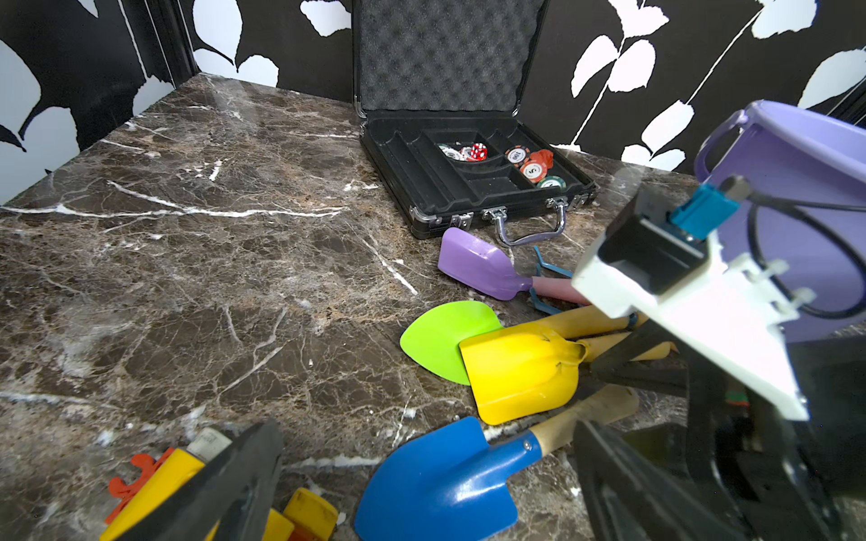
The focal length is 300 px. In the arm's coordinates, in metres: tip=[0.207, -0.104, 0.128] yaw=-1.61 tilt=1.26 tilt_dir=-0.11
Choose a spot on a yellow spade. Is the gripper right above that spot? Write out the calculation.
Yellow spade: pixel (521, 361)
Spot straight below the gripper: (382, 503)
Error right in the picture: about 0.097 m
Error up in the picture: about 0.084 m
Picture right, in the arm's axes = (cos(yaw), sin(yaw)) = (cos(-1.61), sin(-1.61)) = (-0.039, -0.999)
Picture up, in the arm's axes = (-sin(yaw), cos(yaw)) = (0.999, -0.039)
Move = error right * picture right + error up * picture up = 0.097 * (-0.039, -0.999) + 0.084 * (0.999, -0.039) = (0.080, -0.100) m
New position = tip + move = (0.207, -0.104) + (0.080, -0.100) = (0.287, -0.204) m
Length of the move = sqrt(0.080^2 + (-0.100)^2) = 0.128 m
Lined up (within 0.02 m)? 0.128 >= 0.02, so no
